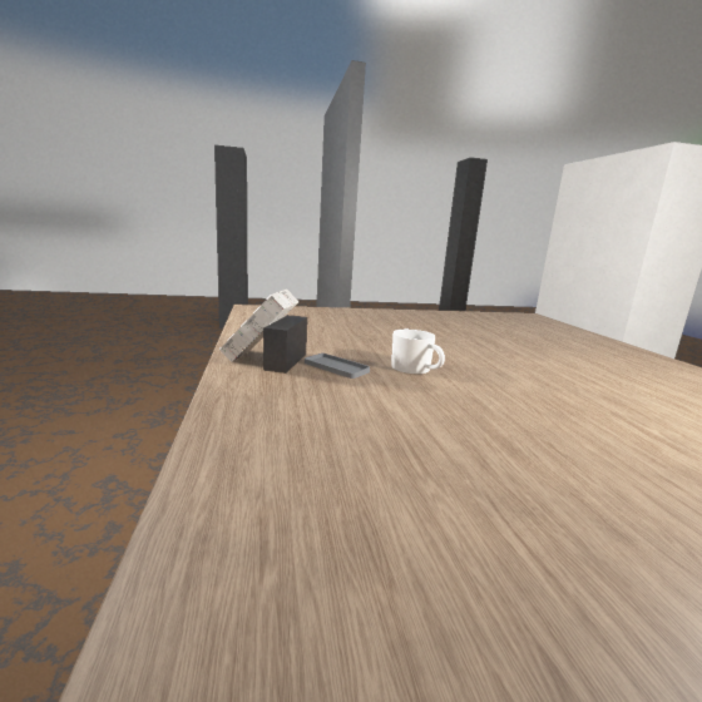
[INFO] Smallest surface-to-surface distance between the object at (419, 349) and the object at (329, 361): 6cm
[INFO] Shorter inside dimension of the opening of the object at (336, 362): 6cm
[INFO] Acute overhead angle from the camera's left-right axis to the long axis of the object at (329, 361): 37°
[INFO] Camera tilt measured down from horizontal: 16°
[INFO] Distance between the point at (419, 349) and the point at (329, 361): 19cm
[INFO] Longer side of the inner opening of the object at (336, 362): 12cm
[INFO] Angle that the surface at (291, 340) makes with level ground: 90°
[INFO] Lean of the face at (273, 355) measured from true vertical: 0°
